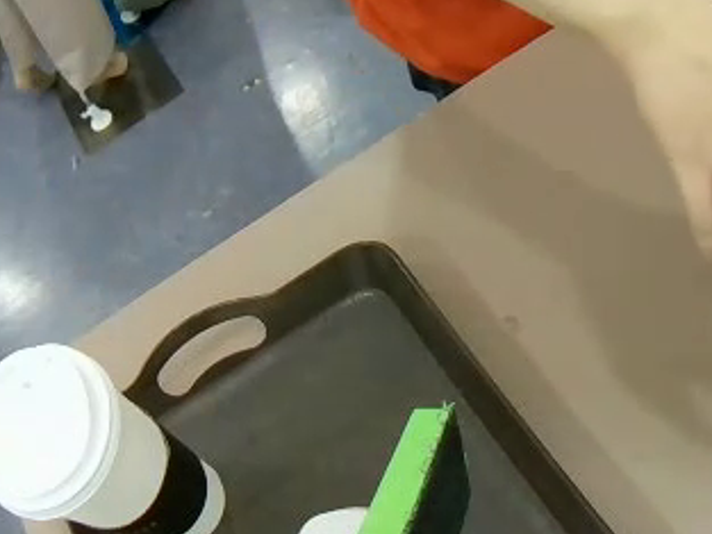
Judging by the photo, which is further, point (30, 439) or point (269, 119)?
point (269, 119)

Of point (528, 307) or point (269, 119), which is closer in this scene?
point (528, 307)

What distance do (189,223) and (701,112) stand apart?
150.7 centimetres

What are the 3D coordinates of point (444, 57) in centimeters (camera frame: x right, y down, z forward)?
(8.5, -20.3, 78.3)

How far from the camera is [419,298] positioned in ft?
1.758

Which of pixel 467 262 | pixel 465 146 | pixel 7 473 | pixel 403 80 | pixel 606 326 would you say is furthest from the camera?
pixel 403 80

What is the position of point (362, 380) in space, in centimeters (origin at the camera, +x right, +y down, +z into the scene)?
(0.3, 7.5, 54.2)

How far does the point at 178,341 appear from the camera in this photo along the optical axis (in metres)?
0.555

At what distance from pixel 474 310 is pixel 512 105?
17.2 cm

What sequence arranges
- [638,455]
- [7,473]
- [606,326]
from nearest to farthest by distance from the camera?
[7,473], [638,455], [606,326]

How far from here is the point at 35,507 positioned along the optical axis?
14.83 inches

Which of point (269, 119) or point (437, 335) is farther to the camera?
point (269, 119)

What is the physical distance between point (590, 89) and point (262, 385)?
1.074ft

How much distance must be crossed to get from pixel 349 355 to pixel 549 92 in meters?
0.253

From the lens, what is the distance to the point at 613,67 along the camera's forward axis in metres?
0.604

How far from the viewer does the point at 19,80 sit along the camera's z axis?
202.2 cm

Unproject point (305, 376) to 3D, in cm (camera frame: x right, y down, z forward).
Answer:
(-3.5, 7.4, 55.4)

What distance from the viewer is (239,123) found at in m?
1.856

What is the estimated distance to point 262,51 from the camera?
1942 mm

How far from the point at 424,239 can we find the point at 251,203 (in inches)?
47.28

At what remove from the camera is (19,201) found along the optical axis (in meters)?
1.946

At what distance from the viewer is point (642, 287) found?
1.702 feet

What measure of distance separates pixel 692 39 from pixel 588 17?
0.057 metres
